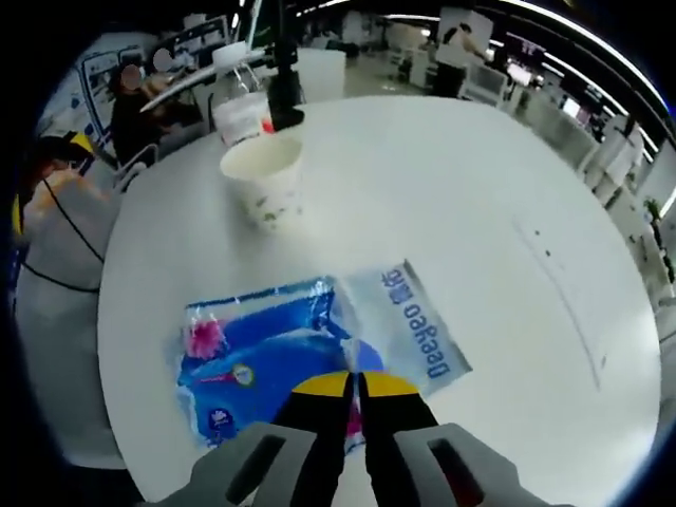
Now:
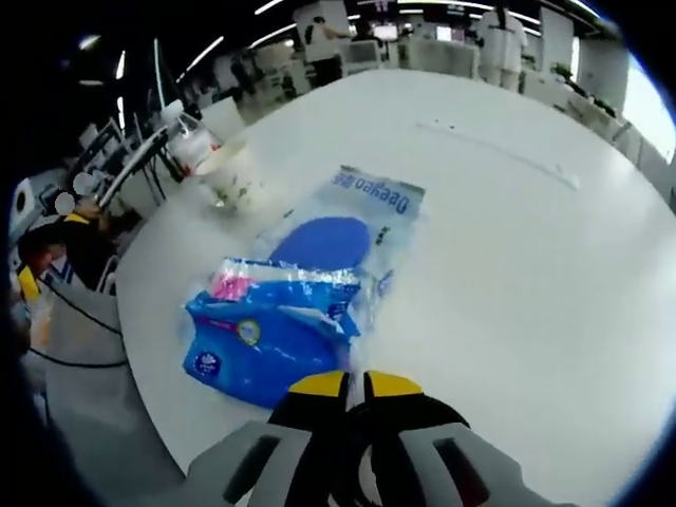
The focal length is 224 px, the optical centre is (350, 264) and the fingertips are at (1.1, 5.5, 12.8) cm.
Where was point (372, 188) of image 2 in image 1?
[421, 329]
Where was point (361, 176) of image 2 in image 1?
[419, 300]
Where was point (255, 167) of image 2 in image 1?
[298, 188]
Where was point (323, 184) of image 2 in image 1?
[371, 272]
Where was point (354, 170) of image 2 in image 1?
[415, 279]
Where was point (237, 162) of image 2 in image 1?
[273, 181]
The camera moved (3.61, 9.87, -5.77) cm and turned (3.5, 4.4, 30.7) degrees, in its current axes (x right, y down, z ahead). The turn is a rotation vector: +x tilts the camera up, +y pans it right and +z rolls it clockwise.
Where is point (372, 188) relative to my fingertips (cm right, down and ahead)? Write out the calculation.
In image 1: (421, 329)
Lens distortion: small
Without the rotation = (421, 329) rotated by (-3.5, -4.4, -30.7) degrees = (430, 301)
Disparity in y = 301 − 188 = 113 px
Pixels from centre = 301 − 264 = 37 px
Depth = (focal length × move down − pixels from centre × move ahead) ÷ disparity = (224 × 9.87 − 37 × (-5.77)) ÷ 113 = (2210.88 − (-213.49)) ÷ 113 = 2424.37 ÷ 113 = 21.5 cm
Right of the camera ≈ 2.2 cm
Down from the camera ≈ -7.6 cm
From the fingertips = (right, down, depth) − fingertips = (2.2, -7.6, 21.5) − (1.1, 5.5, 12.8) = (1.1, -13.1, 8.7) cm
Would closing now pinch that exact spot? no
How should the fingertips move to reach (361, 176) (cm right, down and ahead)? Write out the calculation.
In image 1: (419, 300)
Lens distortion: small
Without the rotation = (419, 300) rotated by (-3.5, -4.4, -30.7) degrees = (414, 277)
Disparity in y = 277 − 176 = 101 px
Pixels from centre = 277 − 264 = 13 px
Depth = (focal length × move down − pixels from centre × move ahead) ÷ disparity = (224 × 9.87 − 13 × (-5.77)) ÷ 101 = (2210.88 − (-75.01)) ÷ 101 = 2285.89 ÷ 101 = 22.6 cm
Right of the camera ≈ 1.2 cm
Down from the camera ≈ -9.3 cm
From the fingertips = (right, down, depth) − fingertips = (1.2, -9.3, 22.6) − (1.1, 5.5, 12.8) = (0.1, -14.8, 9.8) cm
Would closing now pinch that exact spot? no
